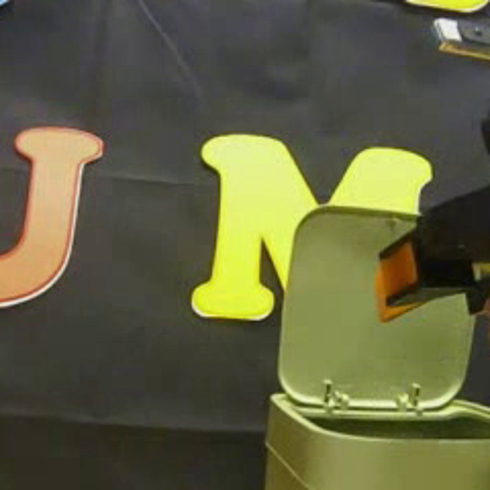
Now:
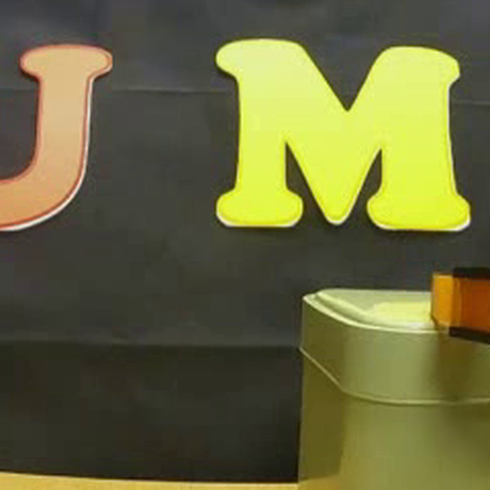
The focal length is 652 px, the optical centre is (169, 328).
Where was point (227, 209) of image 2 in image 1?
[202, 300]
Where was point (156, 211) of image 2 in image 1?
[134, 298]
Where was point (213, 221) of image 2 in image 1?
[188, 311]
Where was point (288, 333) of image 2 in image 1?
[254, 423]
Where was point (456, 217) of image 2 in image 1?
hidden
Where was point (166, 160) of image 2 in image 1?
[147, 249]
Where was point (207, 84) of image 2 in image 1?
[191, 177]
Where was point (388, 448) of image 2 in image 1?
out of view
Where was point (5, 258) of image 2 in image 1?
out of view
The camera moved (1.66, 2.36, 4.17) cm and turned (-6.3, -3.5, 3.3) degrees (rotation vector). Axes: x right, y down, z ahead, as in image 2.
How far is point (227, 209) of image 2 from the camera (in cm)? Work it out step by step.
Match in image 1: (202, 300)
Lens distortion: too large to triangulate
Depth ≈ 76.8 cm
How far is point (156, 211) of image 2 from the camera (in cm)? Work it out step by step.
Match in image 1: (134, 298)
Lens distortion: too large to triangulate
Depth ≈ 76.1 cm
